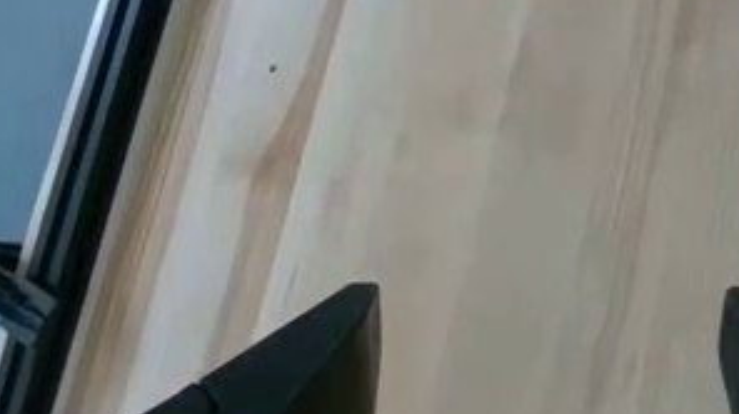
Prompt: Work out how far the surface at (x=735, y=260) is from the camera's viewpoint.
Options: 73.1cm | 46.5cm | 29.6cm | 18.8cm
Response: 29.6cm

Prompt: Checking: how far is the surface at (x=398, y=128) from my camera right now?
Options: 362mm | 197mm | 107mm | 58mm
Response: 362mm

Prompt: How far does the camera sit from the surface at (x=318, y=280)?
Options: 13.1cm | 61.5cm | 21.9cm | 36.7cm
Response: 36.7cm

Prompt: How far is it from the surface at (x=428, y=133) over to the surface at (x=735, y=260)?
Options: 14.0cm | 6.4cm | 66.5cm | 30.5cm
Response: 14.0cm

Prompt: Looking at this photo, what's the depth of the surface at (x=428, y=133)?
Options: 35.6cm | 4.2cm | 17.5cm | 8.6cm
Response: 35.6cm

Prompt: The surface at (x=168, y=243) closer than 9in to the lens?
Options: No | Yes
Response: No

